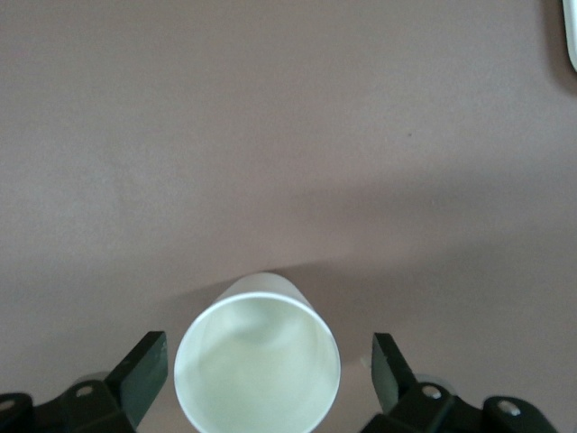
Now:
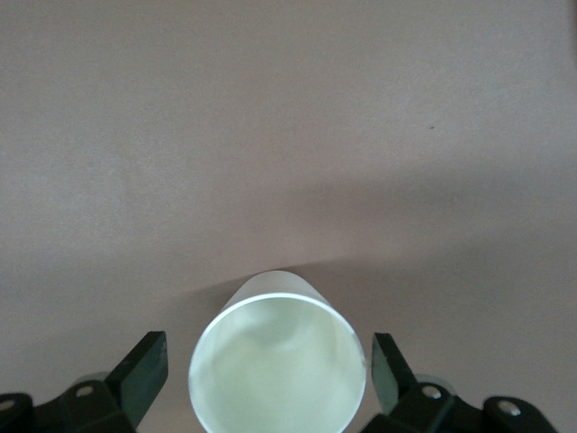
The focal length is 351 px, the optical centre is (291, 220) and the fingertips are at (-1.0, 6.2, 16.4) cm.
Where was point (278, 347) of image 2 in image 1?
[263, 346]
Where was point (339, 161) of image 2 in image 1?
[321, 167]
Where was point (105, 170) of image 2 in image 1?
[99, 179]
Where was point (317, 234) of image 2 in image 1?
[302, 238]
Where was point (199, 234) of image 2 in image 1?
[189, 239]
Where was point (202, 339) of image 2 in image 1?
[186, 338]
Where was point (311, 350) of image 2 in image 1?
[293, 348]
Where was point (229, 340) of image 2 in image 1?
[217, 340]
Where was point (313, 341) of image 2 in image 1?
[295, 340]
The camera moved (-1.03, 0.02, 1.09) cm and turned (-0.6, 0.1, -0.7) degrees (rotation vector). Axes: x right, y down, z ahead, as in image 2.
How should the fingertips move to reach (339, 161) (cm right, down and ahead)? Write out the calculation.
Match in image 1: (321, 167)
Lens distortion: small
Corrected for the turn = (321, 167) rotated by (0.6, -0.1, 0.7) degrees = (321, 164)
Parallax in x = 321 - 339 = -18 px
Pixels from centre = 321 - 291 = 30 px
Depth = (focal length * move right - pixels from centre * move ahead) / parallax = (351 * (-1.03) - 30 * 1.09) / (-18) = (-361.53 - 32.7) / (-18) = -394.23 / (-18) = 21.9 cm
Right of the camera = (x - centre x) * depth / focal length = (339 - 291) * 21.9 / 351 = 3.0 cm
Down from the camera = (y - centre y) * depth / focal length = (161 - 220) * 21.9 / 351 = -3.7 cm
From the fingertips = (right, down, depth) - fingertips = (3.0, -3.7, 21.9) - (-1.0, 6.2, 16.4) = (4.0, -9.9, 5.5) cm
Between the fingers? no
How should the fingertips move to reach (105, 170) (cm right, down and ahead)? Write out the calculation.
Match in image 1: (99, 179)
Lens distortion: small
Corrected for the turn = (99, 179) rotated by (0.6, -0.1, 0.7) degrees = (98, 173)
Parallax in x = 98 - 105 = -7 px, too small to triangulate
Depth: about 21.7 cm
Right of the camera = (x - centre x) * depth / focal length = (105 - 291) * 21.7 / 351 = -11.5 cm
Down from the camera = (y - centre y) * depth / focal length = (170 - 220) * 21.7 / 351 = -3.1 cm
From the fingertips = (right, down, depth) - fingertips = (-11.5, -3.1, 21.7) - (-1.0, 6.2, 16.4) = (-10.5, -9.3, 5.3) cm
Between the fingers? no
